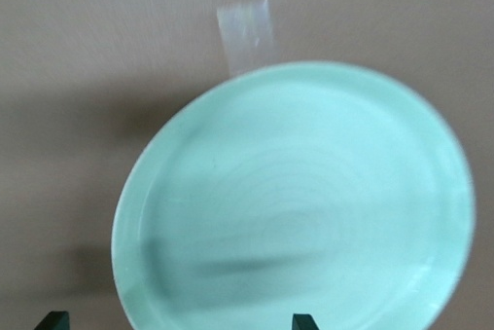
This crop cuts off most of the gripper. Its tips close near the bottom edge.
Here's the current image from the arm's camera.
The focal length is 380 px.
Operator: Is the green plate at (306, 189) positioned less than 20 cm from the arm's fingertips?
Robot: yes
